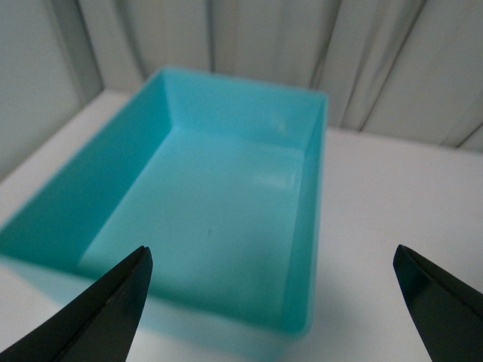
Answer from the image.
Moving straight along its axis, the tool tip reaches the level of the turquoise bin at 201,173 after 299 mm.
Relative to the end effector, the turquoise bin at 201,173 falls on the left.
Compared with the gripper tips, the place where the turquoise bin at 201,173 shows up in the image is higher.
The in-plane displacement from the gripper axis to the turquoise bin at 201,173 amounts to 64 mm to the left and 129 mm down.
